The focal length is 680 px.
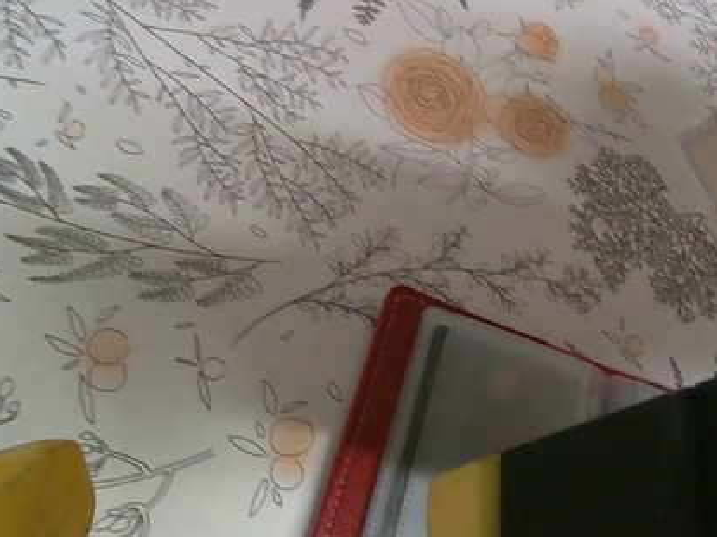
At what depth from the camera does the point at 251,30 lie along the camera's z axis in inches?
9.21

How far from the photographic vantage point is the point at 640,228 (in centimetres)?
25.3

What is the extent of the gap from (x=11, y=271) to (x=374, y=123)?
0.400 feet

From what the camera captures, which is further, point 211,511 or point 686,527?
point 211,511

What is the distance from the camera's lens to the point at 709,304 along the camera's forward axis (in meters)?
0.251

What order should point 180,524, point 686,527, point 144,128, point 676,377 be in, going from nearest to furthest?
1. point 686,527
2. point 180,524
3. point 144,128
4. point 676,377

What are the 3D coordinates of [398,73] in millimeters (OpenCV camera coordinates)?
(15, -72, 244)

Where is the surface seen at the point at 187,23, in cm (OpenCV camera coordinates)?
(-5.8, -8.4, 22.9)

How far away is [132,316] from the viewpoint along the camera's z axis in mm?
200

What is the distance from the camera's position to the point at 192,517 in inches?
7.49

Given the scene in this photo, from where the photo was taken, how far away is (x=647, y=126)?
0.268 metres

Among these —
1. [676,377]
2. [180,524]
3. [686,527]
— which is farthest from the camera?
[676,377]

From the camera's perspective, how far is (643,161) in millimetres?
262

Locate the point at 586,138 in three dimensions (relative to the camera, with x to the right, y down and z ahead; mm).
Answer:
(90, -51, 258)

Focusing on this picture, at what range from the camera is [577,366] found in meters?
0.222

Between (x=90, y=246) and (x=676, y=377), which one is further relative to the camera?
(x=676, y=377)

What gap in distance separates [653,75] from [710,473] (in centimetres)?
21.9

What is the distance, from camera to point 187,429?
19.6 centimetres

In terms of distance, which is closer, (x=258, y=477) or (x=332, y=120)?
(x=258, y=477)

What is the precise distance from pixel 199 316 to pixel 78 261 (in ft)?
0.124

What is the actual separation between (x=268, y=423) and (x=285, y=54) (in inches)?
4.91

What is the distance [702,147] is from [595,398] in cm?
10.6
